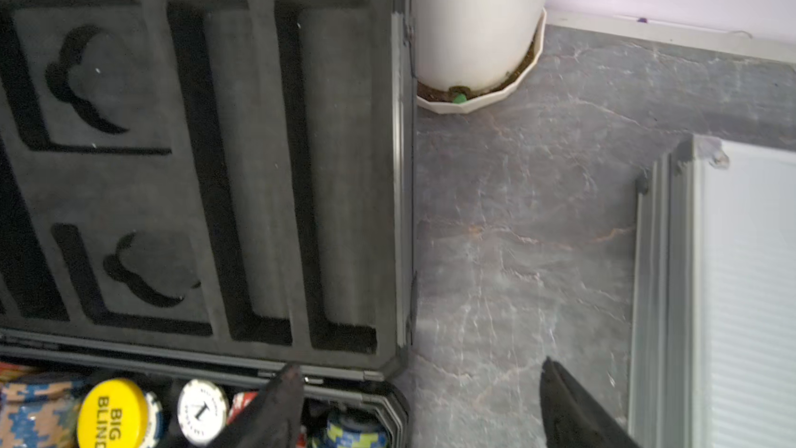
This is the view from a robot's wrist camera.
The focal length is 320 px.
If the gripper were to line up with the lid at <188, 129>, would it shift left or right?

left

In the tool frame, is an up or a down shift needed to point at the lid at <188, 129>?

up

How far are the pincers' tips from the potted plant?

195 mm

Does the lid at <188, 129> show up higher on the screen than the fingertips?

yes

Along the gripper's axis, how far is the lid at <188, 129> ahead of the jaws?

97 mm

